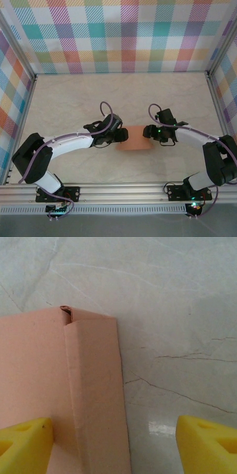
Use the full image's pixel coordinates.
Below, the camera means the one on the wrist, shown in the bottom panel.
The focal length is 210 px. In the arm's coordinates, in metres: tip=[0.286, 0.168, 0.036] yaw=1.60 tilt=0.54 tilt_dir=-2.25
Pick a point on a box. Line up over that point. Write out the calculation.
Box: at (4, 375)
Spot straight below the gripper: (133, 405)
Error right in the picture ≈ -0.054 m
Error up in the picture ≈ 0.022 m
Picture right, in the arm's axes = (cos(yaw), sin(yaw)) = (cos(1.60), sin(1.60)) = (-0.029, 1.000)
Picture up, in the arm's axes = (-sin(yaw), cos(yaw)) = (-1.000, -0.029)
Move = error right × picture right + error up × picture up = -0.054 × (-0.029, 1.000) + 0.022 × (-1.000, -0.029) = (-0.020, -0.055) m
Goal = tip + move = (0.286, 0.168) + (-0.020, -0.055) = (0.266, 0.113) m
Distance to move = √((-0.020)² + (-0.055)²) = 0.059 m
Lined up before the move (within 0.02 m)? 0.059 ≥ 0.02, so no
